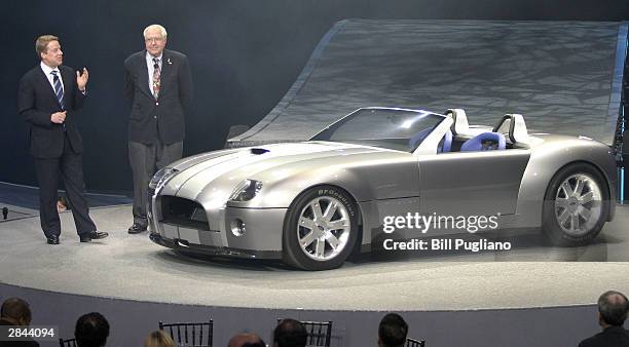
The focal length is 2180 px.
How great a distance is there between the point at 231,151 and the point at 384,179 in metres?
1.53

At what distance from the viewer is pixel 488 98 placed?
28.1 metres

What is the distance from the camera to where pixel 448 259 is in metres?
15.4

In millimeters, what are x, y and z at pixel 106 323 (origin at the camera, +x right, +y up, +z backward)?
(-826, -598, -8653)

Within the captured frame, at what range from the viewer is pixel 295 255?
14124mm

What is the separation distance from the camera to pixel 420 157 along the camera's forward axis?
14988 millimetres

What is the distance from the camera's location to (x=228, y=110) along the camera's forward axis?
97.3 feet

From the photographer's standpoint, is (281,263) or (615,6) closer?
(281,263)

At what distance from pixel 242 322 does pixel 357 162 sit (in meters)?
2.71

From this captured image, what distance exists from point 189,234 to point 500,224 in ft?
7.59

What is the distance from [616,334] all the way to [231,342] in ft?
6.48

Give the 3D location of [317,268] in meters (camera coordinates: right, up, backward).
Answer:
(0.02, -0.63, -14.36)

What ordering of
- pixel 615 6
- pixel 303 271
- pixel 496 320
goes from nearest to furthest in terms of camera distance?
pixel 496 320 → pixel 303 271 → pixel 615 6

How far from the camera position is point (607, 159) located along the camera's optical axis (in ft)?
53.3

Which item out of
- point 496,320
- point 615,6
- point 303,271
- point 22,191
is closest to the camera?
point 496,320

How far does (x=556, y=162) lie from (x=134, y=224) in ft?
11.9

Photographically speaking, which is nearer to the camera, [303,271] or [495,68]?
[303,271]

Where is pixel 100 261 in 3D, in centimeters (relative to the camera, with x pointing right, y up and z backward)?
(-150, -61, -1521)

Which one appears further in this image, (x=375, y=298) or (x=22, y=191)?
(x=22, y=191)

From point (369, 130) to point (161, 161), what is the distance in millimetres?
2749

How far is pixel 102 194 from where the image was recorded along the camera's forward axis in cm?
2840

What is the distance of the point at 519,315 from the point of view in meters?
12.2

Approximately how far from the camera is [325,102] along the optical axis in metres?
28.9
